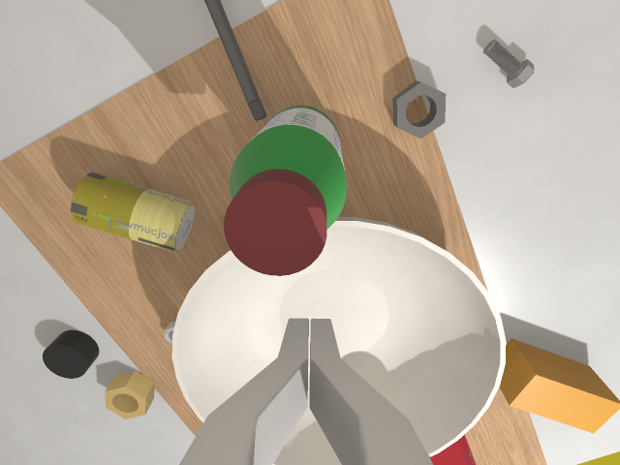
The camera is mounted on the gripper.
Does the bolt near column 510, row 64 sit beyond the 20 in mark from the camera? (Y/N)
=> N
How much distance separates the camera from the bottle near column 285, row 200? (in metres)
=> ~0.104 m
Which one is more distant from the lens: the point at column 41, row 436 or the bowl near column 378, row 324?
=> the point at column 41, row 436
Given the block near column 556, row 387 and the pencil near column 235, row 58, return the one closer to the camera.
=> the pencil
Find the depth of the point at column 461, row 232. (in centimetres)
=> ~24.4 cm
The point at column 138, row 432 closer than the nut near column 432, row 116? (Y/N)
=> N
